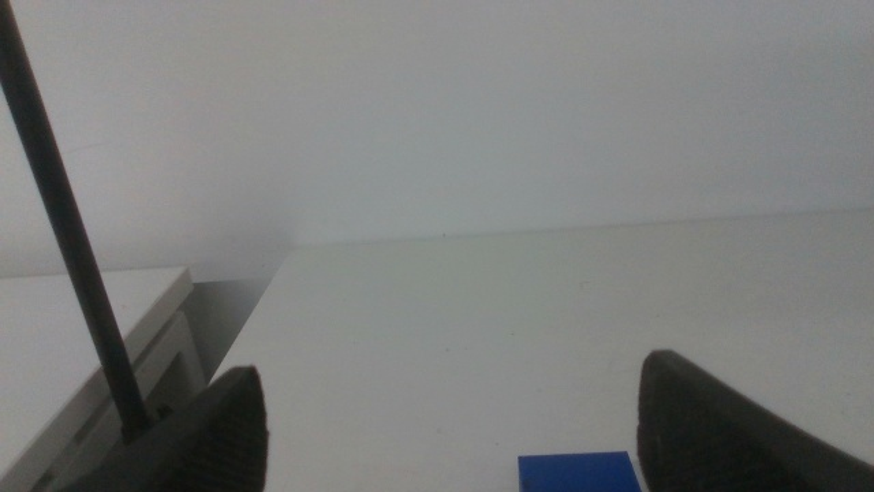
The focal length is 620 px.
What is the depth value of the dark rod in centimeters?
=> 35.6 cm
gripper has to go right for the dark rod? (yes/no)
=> no
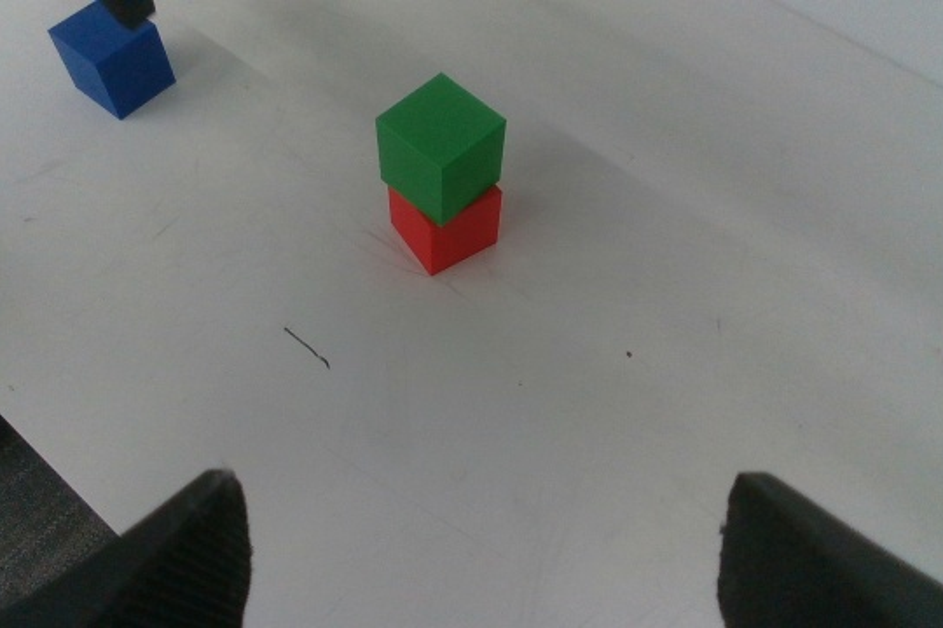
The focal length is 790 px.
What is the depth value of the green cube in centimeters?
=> 40.8 cm
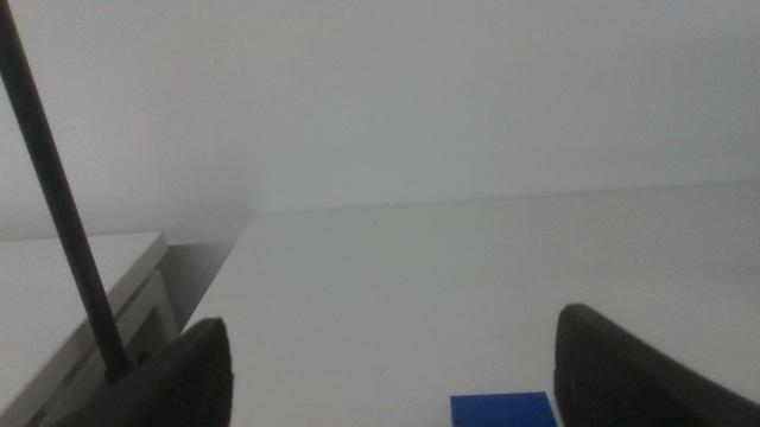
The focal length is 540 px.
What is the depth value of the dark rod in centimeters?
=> 35.6 cm
